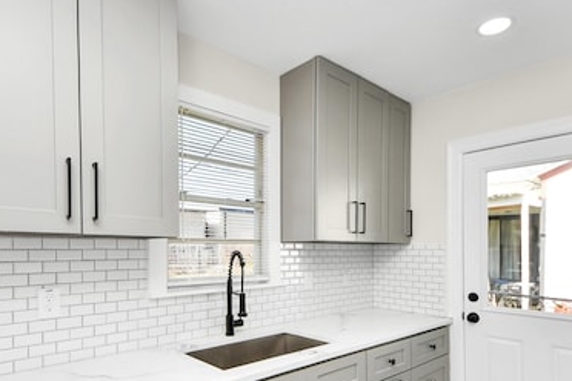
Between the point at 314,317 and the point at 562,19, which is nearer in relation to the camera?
the point at 562,19

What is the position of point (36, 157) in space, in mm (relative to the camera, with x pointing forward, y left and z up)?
(1275, 839, 106)

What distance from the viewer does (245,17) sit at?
204 cm

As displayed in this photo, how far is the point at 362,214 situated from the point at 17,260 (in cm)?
197

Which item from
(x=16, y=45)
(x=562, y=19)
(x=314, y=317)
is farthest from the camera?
(x=314, y=317)

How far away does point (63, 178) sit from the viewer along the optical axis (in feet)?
4.36

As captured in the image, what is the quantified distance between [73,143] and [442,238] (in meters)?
2.48

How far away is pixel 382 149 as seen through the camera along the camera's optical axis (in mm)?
2873

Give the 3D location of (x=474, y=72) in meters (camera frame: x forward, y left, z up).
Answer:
(2.75, -1.18, 0.73)

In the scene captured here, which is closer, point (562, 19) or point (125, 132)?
point (125, 132)

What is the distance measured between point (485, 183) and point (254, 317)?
5.80 ft

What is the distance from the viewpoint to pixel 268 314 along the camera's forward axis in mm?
2408

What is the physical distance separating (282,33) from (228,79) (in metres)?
0.40

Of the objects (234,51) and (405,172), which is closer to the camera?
(234,51)

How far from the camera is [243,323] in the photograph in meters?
2.22

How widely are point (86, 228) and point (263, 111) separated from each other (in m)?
1.45

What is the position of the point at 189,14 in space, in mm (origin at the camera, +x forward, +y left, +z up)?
(2003, 480, 840)

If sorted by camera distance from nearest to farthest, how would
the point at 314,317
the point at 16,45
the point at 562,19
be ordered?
the point at 16,45 → the point at 562,19 → the point at 314,317

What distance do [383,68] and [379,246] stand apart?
138 cm

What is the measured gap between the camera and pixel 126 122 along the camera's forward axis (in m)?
1.52

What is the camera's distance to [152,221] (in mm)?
1544

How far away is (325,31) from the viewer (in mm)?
2191

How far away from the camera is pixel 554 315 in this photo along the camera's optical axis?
95.3 inches
